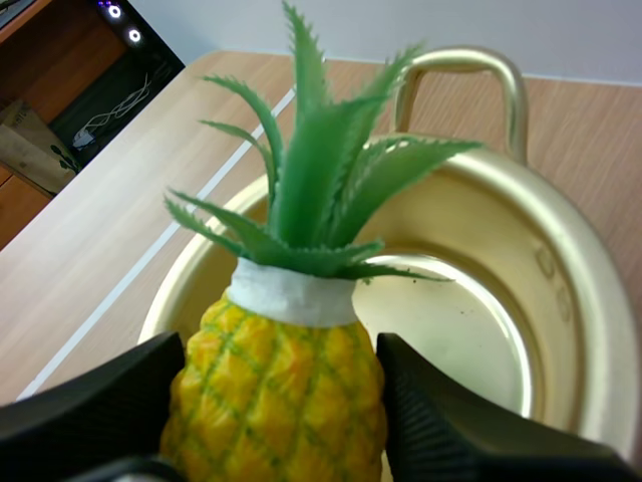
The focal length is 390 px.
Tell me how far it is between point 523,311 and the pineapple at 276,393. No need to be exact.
0.12m
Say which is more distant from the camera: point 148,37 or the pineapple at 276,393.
Point 148,37
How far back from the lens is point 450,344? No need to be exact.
0.17m
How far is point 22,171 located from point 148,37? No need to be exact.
0.97m
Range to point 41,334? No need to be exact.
0.31m
